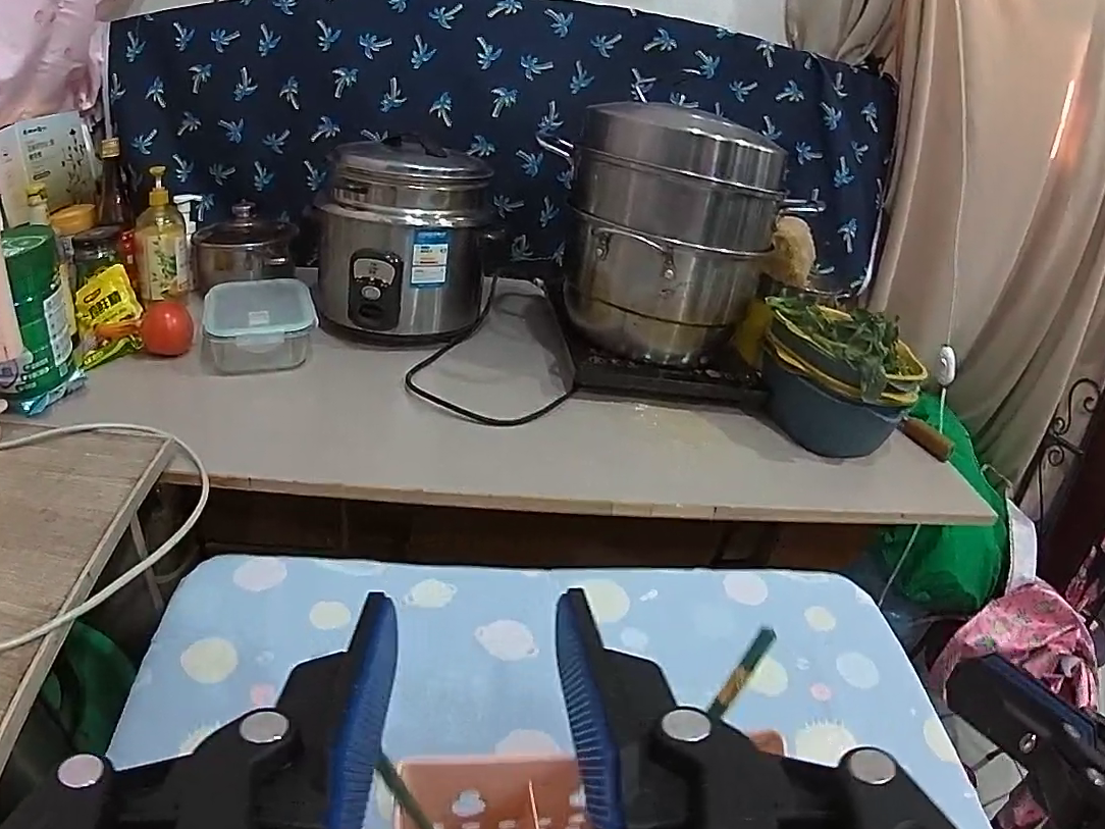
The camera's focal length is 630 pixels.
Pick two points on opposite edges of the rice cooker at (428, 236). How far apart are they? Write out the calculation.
True size ≈ 24.9 cm
Opposite edges: (319, 244), (499, 232)
Size in pixels = sqrt((499 - 319)^2 + (244 - 232)^2) = 180 px
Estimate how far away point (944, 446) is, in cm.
76.6
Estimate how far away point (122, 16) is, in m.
0.82
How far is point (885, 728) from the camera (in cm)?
40.9
